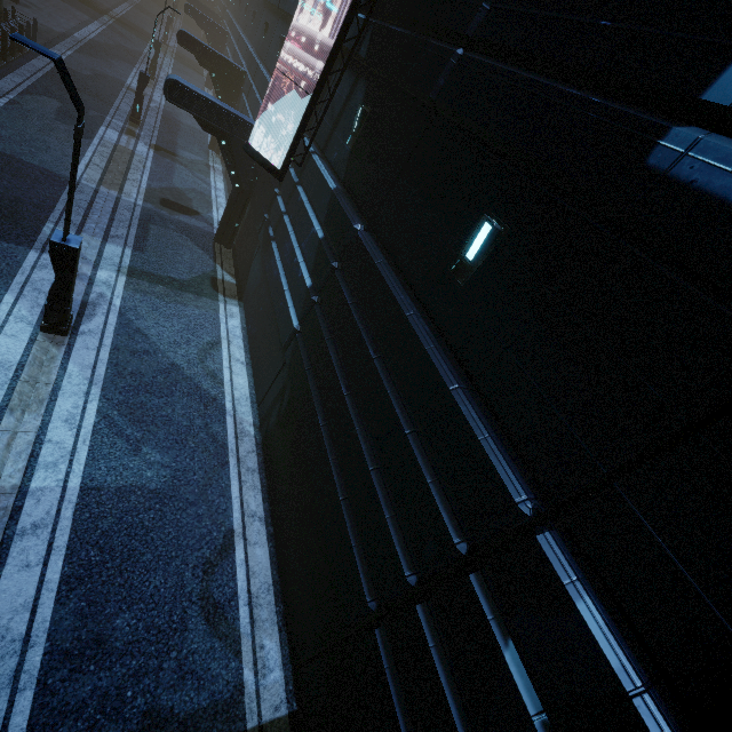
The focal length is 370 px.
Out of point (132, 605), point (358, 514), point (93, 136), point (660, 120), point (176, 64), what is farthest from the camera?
point (176, 64)

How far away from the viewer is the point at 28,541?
19.5ft

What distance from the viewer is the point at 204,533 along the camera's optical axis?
24.4 ft

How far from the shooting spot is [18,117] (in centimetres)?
1430

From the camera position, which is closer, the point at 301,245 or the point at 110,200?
the point at 301,245

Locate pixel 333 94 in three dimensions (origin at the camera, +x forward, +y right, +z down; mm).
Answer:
(9570, -852, -7103)

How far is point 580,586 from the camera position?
10.3 feet

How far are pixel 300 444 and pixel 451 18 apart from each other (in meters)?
8.22

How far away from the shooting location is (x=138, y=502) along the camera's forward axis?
720cm

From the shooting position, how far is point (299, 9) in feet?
46.8

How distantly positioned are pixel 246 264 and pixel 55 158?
26.2 feet

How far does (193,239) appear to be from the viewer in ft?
49.1

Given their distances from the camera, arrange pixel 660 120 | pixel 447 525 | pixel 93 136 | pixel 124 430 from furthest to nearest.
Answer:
pixel 93 136 > pixel 124 430 > pixel 447 525 > pixel 660 120

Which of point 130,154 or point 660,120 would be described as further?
point 130,154

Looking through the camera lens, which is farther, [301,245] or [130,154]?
[130,154]

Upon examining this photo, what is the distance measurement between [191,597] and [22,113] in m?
19.4

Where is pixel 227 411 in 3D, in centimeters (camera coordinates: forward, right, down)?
(988, -375, 122)

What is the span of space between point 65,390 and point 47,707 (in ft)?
18.2

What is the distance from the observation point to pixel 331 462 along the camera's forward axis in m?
6.50

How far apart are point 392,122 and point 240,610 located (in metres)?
9.92

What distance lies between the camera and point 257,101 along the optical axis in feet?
56.5

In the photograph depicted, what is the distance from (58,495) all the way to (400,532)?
6.21 metres

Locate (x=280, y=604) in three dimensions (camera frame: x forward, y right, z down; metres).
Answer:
(7.30, -1.70, 4.75)
